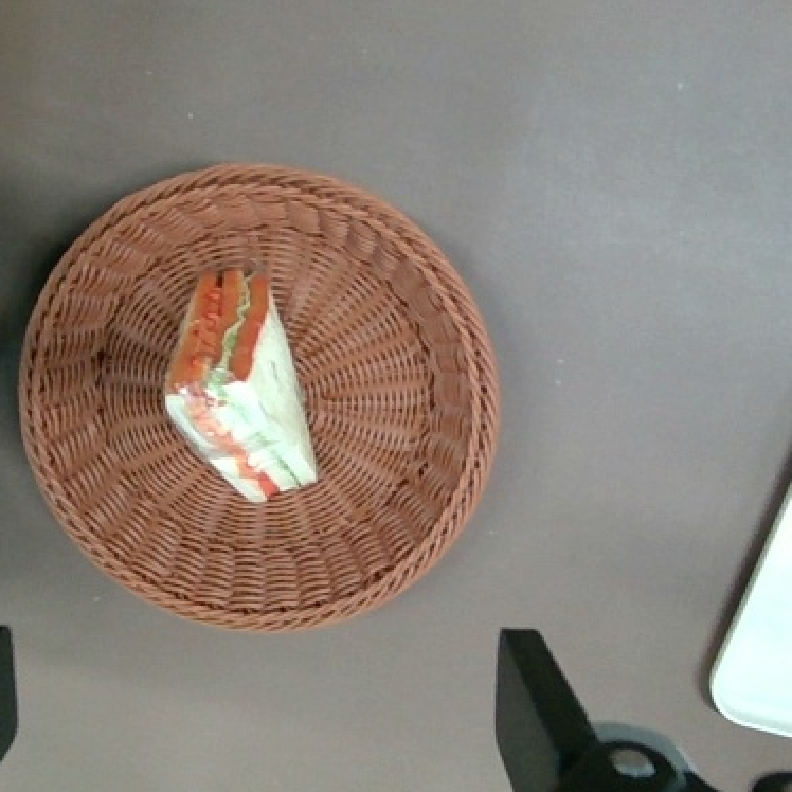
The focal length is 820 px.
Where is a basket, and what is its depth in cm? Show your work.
Position in the image: (115, 492)
Edge pixels: (20, 398), (498, 398)
Span in the image = 498 - 20 = 478 px
True span ≈ 29.2 cm
Depth = focal length * true span / span in the image = 820 * 29.2 / 478 = 50.1 cm
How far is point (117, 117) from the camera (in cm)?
51.8
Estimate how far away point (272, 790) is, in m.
0.62
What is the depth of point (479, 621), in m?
0.58
